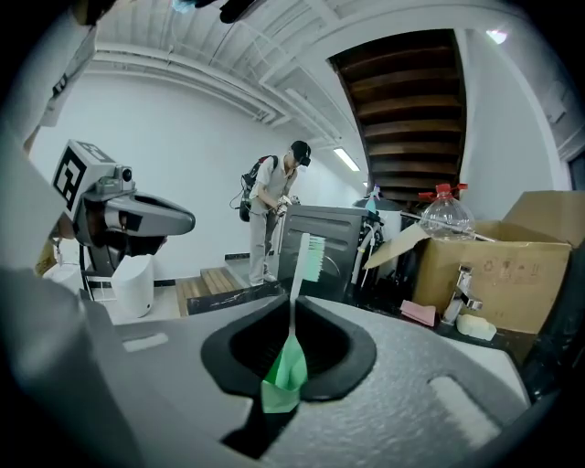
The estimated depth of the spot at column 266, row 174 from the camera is 1.137 meters.
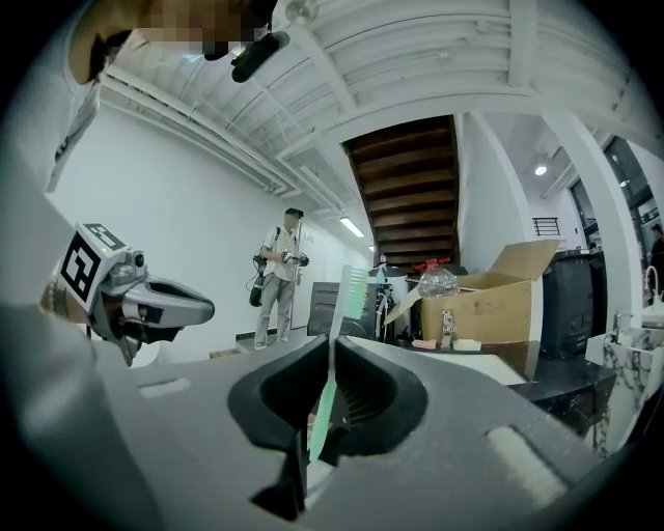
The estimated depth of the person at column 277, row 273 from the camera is 1.621 meters.
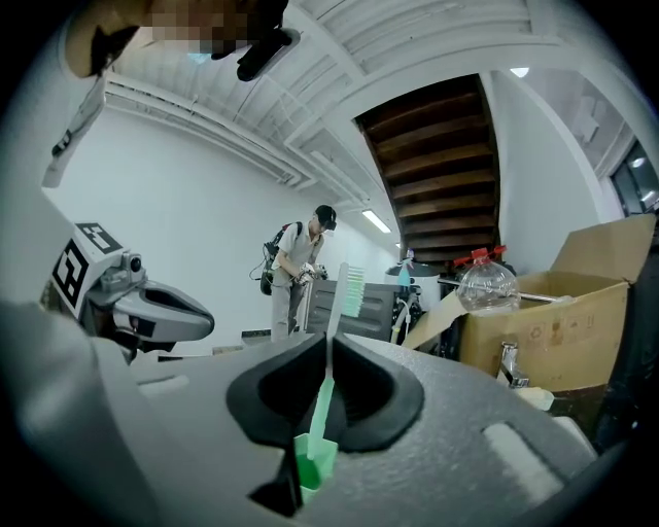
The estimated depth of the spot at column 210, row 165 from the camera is 1.388 meters.
